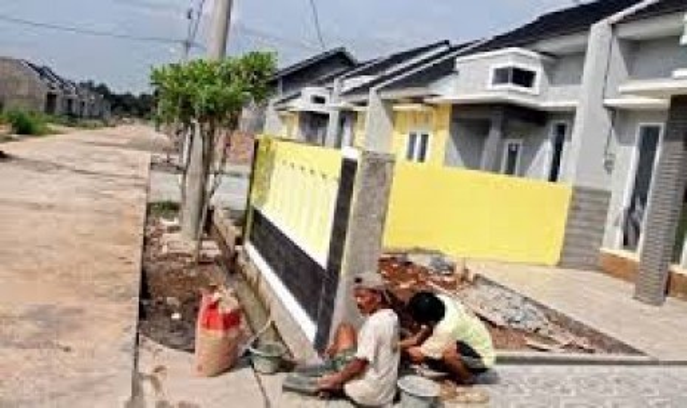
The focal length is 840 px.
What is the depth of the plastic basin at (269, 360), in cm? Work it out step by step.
Opposite edges: (248, 353), (285, 353)
Actual span ~ 29.7 cm
Apparent span = 285 - 248 = 37 px
Depth = focal length * actual span / apparent span = 840 * 29.7 / 37 = 674.3 cm
